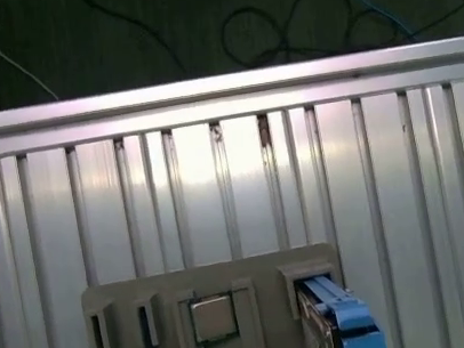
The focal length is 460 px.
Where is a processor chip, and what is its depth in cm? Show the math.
Pixel: (214, 318)
Edge pixels: (209, 297), (218, 340)
Size in the image = √((218 - 209)² + (340 - 297)²) = 44 px
Real size ≈ 3.4 cm
Depth = focal length × real size / size in the image = 460 × 3.4 / 44 = 35.5 cm
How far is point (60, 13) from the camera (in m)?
1.201
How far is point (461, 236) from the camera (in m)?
0.383
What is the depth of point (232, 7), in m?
1.218
